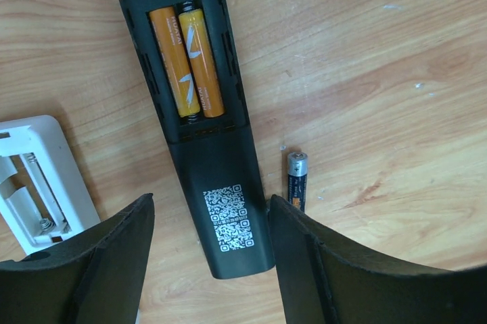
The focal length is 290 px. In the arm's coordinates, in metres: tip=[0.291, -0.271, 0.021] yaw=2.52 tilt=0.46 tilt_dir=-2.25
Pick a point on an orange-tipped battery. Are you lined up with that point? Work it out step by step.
Orange-tipped battery: pixel (161, 16)
Where the gripper would land: (211, 198)
Error right in the picture ≈ -0.020 m
Error up in the picture ≈ 0.083 m
Picture right, in the arm's axes = (cos(yaw), sin(yaw)) = (cos(2.52), sin(2.52)) = (-0.813, 0.582)
Picture up, in the arm's axes = (-sin(yaw), cos(yaw)) = (-0.582, -0.813)
Move = error right * picture right + error up * picture up = -0.020 * (-0.813, 0.582) + 0.083 * (-0.582, -0.813) = (-0.032, -0.079) m
Target = tip + move = (0.291, -0.271) + (-0.032, -0.079) = (0.259, -0.350) m
Distance to move = sqrt((-0.032)^2 + (-0.079)^2) = 0.085 m
Lined up (within 0.02 m)? 0.085 >= 0.02, so no
